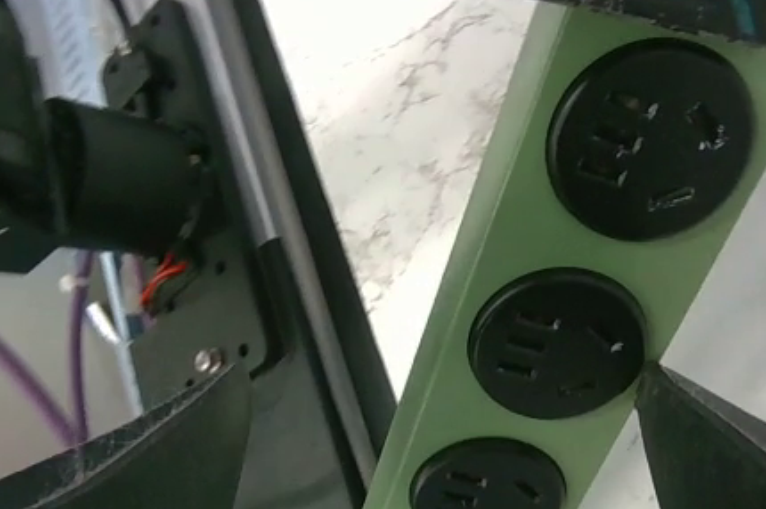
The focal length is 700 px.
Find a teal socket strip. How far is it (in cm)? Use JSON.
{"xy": [517, 232], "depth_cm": 13.0}
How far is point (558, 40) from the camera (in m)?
0.113
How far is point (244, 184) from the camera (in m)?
0.314
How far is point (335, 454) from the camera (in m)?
0.276
